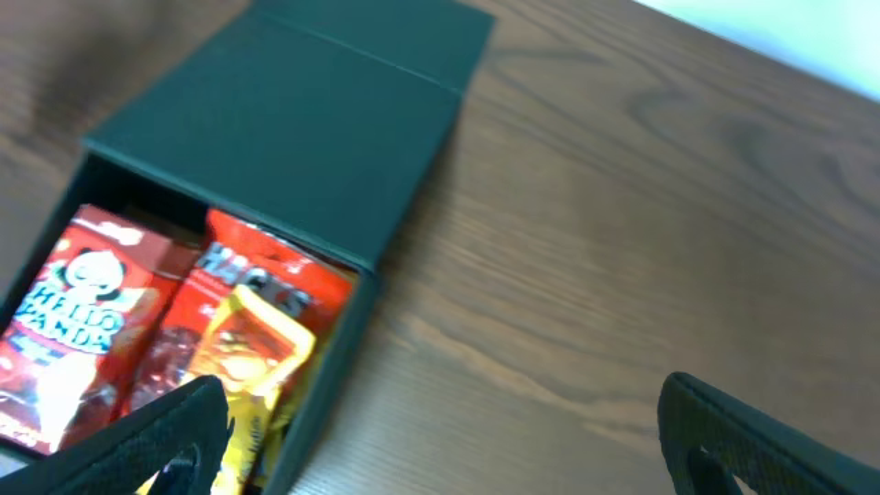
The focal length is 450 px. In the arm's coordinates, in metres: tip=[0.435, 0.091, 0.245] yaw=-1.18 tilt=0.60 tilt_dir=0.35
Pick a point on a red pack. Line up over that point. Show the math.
Red pack: pixel (74, 338)
Spot straight below the gripper: (427, 347)
Offset right in the picture: about -0.208 m
Offset up in the picture: about 0.008 m
Picture right, in the arm's axes = (cos(yaw), sin(yaw)) = (cos(-1.18), sin(-1.18)) = (0.381, -0.925)
Picture up, in the arm's axes = (-sin(yaw), cos(yaw)) = (0.925, 0.381)
Move = offset right * picture right + offset up * picture up = -0.208 * (0.381, -0.925) + 0.008 * (0.925, 0.381) = (-0.072, 0.195) m
Target = tip + move = (0.435, 0.091) + (-0.072, 0.195) = (0.363, 0.286) m
Length of the move = sqrt((-0.072)^2 + 0.195^2) = 0.208 m
Already lined up (within 0.02 m)? 0.208 >= 0.02, so no
